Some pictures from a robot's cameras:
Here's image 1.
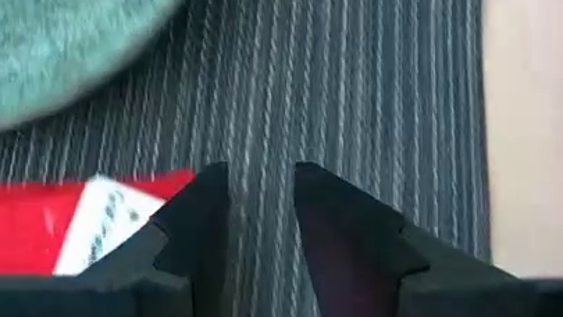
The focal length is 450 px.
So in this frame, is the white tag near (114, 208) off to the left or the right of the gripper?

Left.

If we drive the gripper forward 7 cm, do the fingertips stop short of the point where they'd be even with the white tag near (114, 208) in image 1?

No.

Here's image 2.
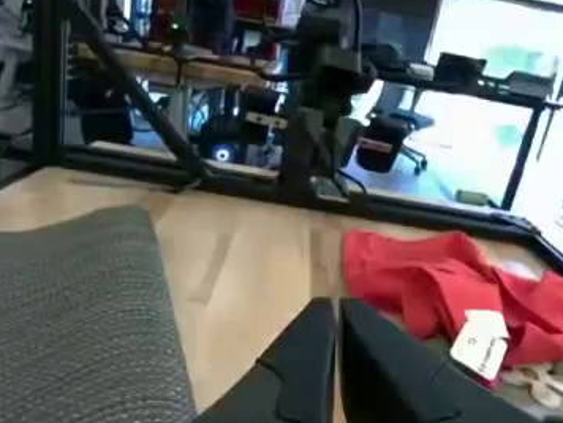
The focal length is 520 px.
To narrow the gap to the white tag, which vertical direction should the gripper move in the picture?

Down.

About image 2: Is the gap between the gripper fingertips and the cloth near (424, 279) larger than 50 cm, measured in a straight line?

No.

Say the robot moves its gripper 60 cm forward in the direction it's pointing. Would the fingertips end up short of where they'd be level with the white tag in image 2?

No.

